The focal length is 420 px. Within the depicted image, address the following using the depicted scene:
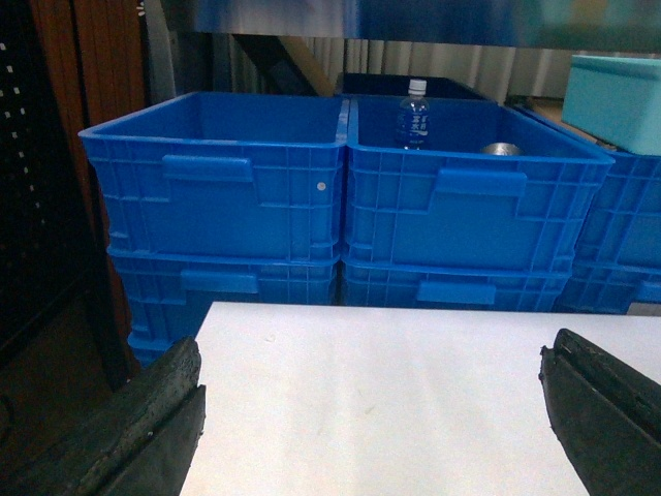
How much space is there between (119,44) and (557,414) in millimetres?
951

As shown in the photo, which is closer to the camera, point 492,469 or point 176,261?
point 492,469

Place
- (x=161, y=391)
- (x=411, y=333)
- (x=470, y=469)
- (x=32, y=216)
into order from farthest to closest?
1. (x=32, y=216)
2. (x=411, y=333)
3. (x=470, y=469)
4. (x=161, y=391)

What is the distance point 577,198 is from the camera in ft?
1.673

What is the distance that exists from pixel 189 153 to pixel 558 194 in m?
0.440

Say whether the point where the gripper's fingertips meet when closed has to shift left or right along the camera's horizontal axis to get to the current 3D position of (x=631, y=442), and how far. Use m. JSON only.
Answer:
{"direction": "right", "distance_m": 0.042}

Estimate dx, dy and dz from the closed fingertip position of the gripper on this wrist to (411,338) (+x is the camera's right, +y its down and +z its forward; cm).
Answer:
(7.7, 7.6, 40.8)

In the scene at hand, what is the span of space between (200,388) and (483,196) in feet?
1.532

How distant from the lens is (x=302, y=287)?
56.9 cm

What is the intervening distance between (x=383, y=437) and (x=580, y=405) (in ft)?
1.072

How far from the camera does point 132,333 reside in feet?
2.109

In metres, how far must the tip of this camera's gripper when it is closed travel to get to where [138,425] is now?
0.052

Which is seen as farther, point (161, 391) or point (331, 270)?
point (331, 270)

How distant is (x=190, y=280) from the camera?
0.552 meters

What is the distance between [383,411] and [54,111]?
0.874 metres

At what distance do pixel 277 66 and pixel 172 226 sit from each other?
89.9 cm

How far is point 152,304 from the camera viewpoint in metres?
0.590

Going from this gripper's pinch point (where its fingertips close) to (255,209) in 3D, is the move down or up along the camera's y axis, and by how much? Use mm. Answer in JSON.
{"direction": "up", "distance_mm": 82}

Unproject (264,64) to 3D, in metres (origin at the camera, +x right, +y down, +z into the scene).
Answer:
(-0.227, -0.579, 1.245)

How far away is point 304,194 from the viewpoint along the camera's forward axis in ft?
1.660

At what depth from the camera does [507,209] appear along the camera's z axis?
51.4 centimetres

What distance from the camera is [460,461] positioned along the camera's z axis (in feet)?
1.197

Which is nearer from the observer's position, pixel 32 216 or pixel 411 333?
pixel 411 333

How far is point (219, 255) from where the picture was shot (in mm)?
547

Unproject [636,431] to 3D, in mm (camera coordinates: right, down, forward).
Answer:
(52, 31, 73)

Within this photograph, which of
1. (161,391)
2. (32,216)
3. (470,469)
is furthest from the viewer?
(32,216)

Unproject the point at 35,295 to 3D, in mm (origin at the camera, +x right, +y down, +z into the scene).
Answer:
(-618, 76, 839)
